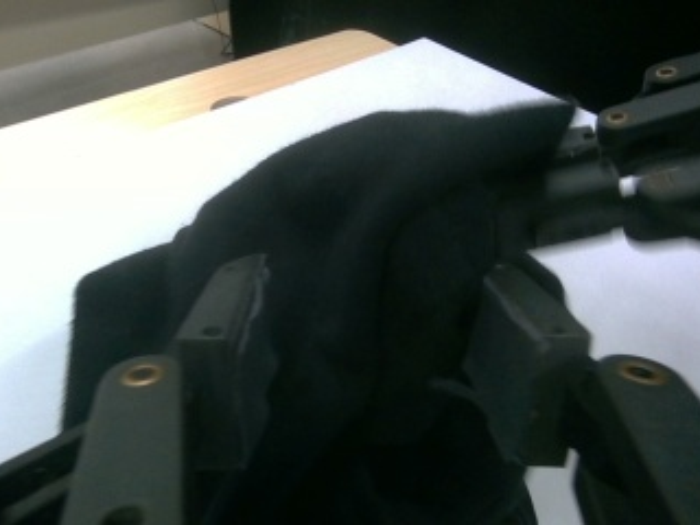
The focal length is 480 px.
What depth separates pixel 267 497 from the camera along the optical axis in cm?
9.7

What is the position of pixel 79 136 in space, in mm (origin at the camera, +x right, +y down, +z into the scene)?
(-221, -103, 372)

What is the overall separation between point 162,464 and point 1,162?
38.6 cm

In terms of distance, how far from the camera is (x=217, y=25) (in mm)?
2082

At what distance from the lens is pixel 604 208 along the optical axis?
5.26 inches

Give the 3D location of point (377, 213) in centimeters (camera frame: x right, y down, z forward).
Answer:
(0.5, -0.9, 9.1)

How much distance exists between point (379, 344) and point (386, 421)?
18 mm

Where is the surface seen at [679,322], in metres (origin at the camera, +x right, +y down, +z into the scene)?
(0.191, 0.035, 0.289)

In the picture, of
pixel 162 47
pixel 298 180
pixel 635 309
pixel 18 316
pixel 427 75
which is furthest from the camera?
pixel 162 47

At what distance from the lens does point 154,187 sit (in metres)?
0.311

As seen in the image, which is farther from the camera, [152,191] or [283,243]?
[152,191]

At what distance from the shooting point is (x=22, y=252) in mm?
257

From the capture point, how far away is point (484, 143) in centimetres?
9.6

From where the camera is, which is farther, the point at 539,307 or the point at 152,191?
the point at 152,191

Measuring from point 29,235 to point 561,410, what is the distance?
29.6cm

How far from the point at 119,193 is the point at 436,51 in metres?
0.383

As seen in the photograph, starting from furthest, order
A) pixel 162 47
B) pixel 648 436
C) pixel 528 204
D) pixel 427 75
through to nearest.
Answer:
pixel 162 47, pixel 427 75, pixel 528 204, pixel 648 436

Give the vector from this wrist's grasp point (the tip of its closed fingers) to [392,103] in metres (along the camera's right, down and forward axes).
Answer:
(0.036, -0.151, 0.318)

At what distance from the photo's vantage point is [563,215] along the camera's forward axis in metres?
0.136

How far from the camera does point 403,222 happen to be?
9.1 centimetres

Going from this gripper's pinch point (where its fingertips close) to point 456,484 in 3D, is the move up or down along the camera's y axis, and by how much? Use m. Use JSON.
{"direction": "down", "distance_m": 0.044}

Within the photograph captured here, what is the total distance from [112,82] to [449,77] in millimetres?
1634

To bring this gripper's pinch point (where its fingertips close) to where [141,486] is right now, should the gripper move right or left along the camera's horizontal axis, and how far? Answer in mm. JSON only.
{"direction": "left", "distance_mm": 24}

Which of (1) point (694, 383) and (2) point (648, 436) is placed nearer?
(2) point (648, 436)

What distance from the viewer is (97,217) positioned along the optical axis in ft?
0.934

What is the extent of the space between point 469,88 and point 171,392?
18.56 inches

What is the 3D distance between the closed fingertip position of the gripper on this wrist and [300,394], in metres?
0.030
